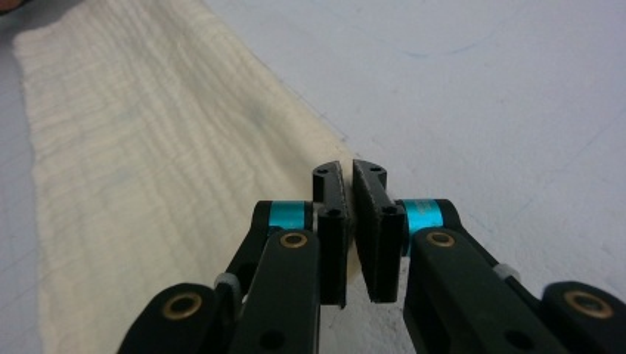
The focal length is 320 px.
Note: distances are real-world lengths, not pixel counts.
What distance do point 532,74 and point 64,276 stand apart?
0.808 feet

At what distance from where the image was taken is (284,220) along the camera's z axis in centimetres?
8.4

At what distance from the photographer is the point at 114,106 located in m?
0.209

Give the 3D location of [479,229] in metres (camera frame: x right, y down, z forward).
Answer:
(0.065, 0.021, 0.125)

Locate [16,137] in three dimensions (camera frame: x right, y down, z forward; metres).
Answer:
(-0.196, -0.026, 0.211)

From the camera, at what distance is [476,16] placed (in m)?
0.188

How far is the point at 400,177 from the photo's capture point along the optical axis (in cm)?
14.3

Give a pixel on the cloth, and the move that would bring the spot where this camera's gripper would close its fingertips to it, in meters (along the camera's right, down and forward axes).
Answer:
[148, 177], offset (-0.097, -0.006, 0.059)

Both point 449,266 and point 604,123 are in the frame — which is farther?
point 604,123

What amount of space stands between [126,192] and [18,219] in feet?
0.209

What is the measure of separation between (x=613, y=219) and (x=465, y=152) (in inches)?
2.21

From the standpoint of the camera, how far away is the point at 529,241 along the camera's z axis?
0.119 metres

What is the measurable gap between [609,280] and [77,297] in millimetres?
209

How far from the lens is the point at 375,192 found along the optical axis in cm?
8.5

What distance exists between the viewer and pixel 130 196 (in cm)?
16.7

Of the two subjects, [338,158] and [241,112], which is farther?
[241,112]

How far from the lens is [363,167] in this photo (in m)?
0.100
